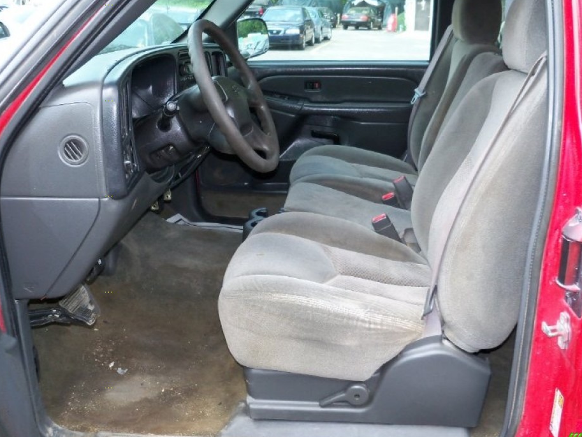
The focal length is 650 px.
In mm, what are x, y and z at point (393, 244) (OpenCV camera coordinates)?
(298, 74, 1871)

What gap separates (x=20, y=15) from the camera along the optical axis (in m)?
2.47

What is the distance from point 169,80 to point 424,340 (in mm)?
1229

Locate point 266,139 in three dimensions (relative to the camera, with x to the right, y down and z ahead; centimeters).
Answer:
(-8, -25, 205)

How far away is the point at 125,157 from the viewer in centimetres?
164

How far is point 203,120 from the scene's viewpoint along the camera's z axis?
6.38 ft

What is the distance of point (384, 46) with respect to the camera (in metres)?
3.33

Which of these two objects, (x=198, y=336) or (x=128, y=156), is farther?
(x=198, y=336)

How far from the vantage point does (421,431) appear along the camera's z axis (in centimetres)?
155

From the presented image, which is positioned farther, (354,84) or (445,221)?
(354,84)

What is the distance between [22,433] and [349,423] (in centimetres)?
74

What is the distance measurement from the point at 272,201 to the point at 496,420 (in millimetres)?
1781

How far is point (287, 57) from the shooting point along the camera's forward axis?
3381 millimetres

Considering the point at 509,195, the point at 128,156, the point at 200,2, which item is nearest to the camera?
the point at 509,195

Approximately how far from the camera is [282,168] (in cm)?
330

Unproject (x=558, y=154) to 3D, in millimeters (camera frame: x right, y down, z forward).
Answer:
(476, -115, 1142)

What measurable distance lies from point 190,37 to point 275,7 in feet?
4.54

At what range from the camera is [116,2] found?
1.32m

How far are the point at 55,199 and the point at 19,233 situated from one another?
0.12 meters

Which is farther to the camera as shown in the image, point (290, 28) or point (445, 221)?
point (290, 28)

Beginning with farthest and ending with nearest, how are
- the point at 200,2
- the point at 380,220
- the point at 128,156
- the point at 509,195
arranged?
the point at 200,2
the point at 380,220
the point at 128,156
the point at 509,195

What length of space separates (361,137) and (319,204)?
1200 mm

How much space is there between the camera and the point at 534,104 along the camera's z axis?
49.9 inches
